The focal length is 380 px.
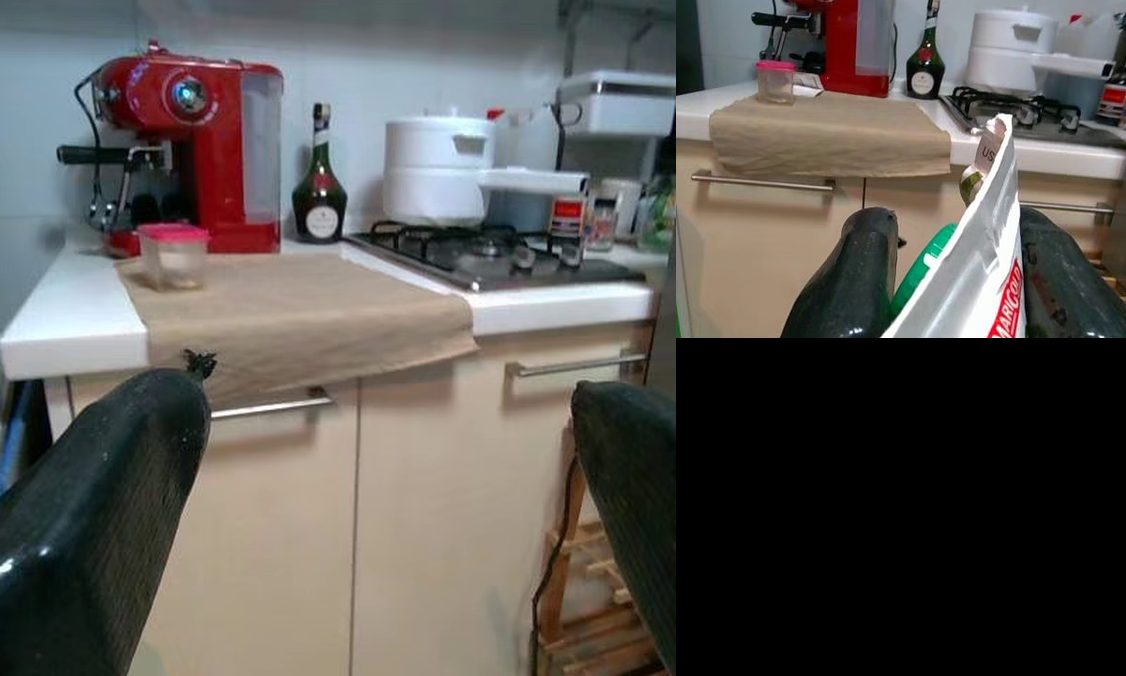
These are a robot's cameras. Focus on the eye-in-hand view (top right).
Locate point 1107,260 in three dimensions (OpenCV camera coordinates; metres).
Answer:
(0.319, 0.141, 0.565)

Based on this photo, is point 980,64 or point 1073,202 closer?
point 1073,202

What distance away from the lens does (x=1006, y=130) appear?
8.9 cm

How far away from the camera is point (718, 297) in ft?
2.087

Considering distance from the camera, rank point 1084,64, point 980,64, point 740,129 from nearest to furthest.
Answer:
point 740,129
point 1084,64
point 980,64

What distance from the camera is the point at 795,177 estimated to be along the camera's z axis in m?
0.562

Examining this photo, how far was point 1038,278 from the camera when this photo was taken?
7.2 centimetres

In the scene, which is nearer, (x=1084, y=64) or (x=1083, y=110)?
(x=1084, y=64)

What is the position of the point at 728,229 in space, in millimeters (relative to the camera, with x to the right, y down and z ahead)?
(-270, 95, 597)

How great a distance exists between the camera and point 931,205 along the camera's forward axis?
59.3 centimetres

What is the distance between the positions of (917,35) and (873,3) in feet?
0.800

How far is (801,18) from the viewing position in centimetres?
88.2

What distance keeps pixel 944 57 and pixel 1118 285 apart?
2.426 feet

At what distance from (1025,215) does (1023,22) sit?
2.675 ft

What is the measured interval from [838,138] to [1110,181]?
0.421 meters

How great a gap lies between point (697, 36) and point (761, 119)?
56.7cm

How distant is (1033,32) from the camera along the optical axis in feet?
2.634

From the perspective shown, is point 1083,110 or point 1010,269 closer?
point 1010,269

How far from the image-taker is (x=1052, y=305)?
66 mm

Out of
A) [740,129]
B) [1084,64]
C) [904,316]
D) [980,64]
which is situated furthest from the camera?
[980,64]

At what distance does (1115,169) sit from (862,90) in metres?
0.546

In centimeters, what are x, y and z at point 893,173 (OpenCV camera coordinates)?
(-1.2, 0.7, 55.1)

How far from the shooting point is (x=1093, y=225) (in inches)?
23.70
